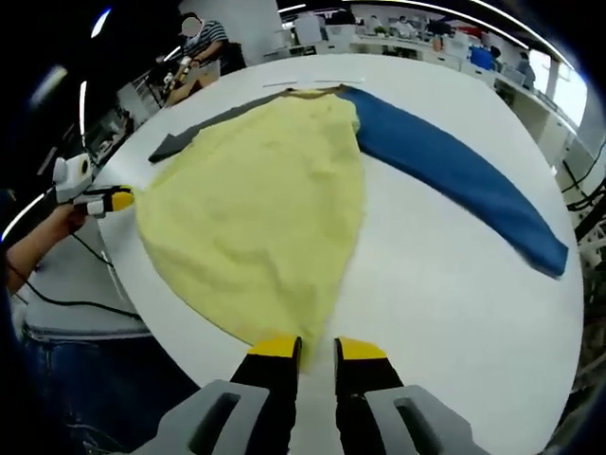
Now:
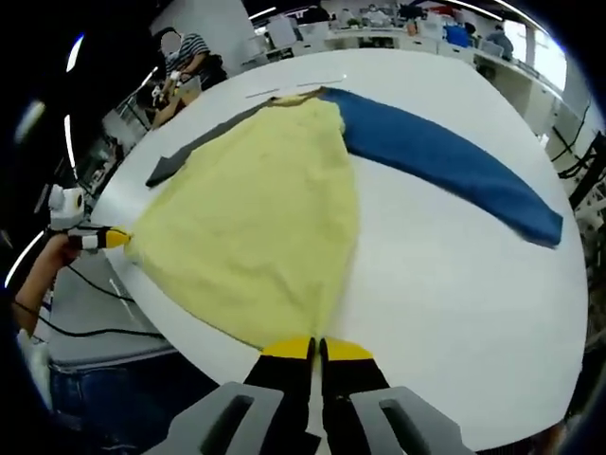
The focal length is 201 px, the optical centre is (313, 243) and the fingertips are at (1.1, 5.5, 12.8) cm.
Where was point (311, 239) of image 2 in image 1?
[308, 234]
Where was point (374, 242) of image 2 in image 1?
[377, 241]
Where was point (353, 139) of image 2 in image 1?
[367, 139]
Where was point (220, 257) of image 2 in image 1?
[215, 239]
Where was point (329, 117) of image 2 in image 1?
[344, 113]
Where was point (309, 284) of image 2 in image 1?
[303, 279]
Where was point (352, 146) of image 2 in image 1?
[365, 146]
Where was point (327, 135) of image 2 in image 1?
[340, 130]
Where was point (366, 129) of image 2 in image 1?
[382, 131]
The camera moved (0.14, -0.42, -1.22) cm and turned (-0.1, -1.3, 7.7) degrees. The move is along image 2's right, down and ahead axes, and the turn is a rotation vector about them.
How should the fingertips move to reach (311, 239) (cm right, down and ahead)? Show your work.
Same point in image 1: (308, 234)
Lens distortion: small
With the camera's turn undone = (308, 234) rotated by (0.1, 1.3, -7.7) degrees = (311, 234)
Disparity in y = 234 - 239 = -5 px, too small to triangulate
Depth ~ 16.9 cm
Right of the camera = (x - centre x) * depth / focal length = (311 - 313) * 16.9 / 201 = -0.2 cm
Down from the camera = (y - centre y) * depth / focal length = (239 - 243) * 16.9 / 201 = -0.3 cm
From the fingertips = (right, down, depth) - fingertips = (-0.2, -0.3, 16.9) - (1.1, 5.5, 12.8) = (-1.3, -5.8, 4.1) cm
Between the fingers? no
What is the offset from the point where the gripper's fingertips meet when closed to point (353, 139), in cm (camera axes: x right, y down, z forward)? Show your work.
Same point in image 1: (367, 139)
Lens distortion: too large to triangulate
Depth ~ 22.0 cm
Right of the camera ~ 5.0 cm
Down from the camera ~ -12.8 cm
From the fingertips = (right, down, depth) - fingertips = (5.0, -12.8, 22.0) - (1.1, 5.5, 12.8) = (3.9, -18.3, 9.2) cm
Between the fingers? no
